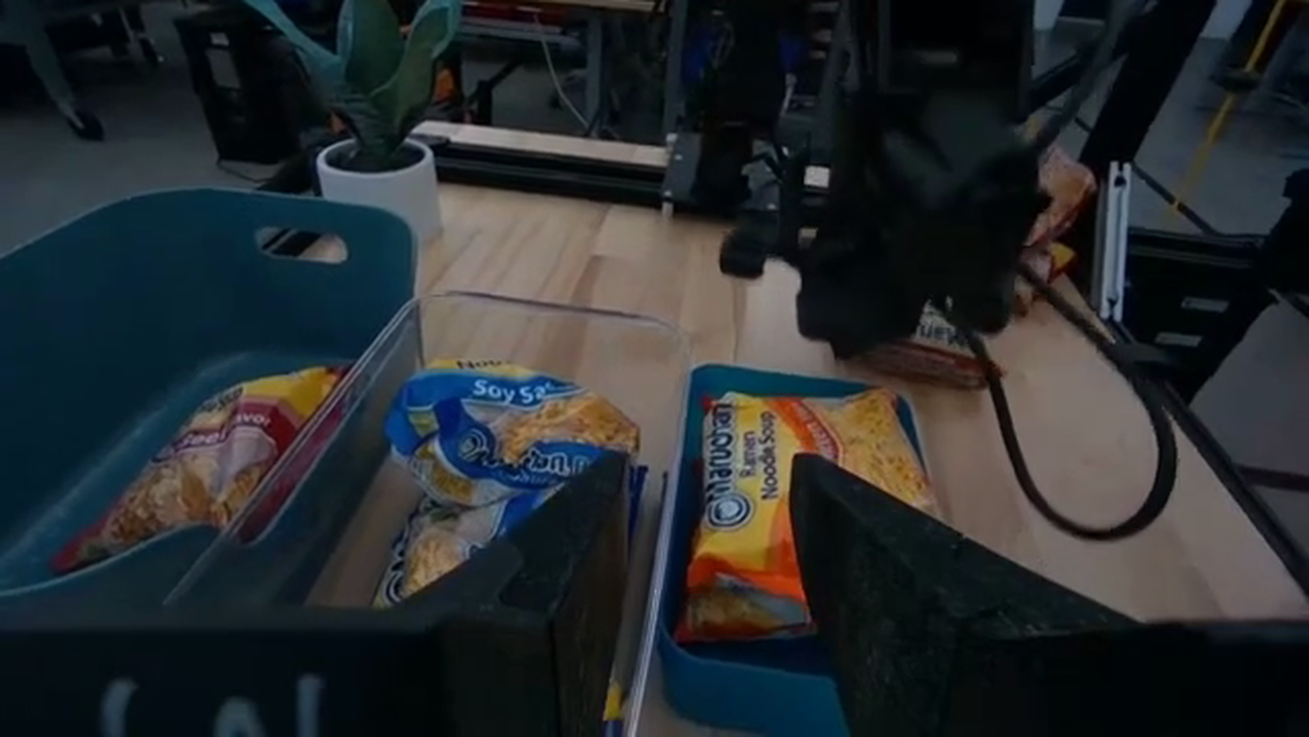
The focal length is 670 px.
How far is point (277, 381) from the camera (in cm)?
33.6
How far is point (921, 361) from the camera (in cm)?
50.3
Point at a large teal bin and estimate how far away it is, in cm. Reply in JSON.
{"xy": [156, 314], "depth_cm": 40.4}
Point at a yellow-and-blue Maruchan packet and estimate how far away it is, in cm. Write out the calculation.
Pixel: (498, 428)
Endpoints: (385, 430), (636, 439)
Size in pixels = √((636 - 385)² + (439 - 430)²) = 251 px
Real size ≈ 11.5 cm
Depth = focal length · real size / size in pixels = 670 · 11.5 / 251 = 30.7 cm
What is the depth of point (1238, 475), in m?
0.458
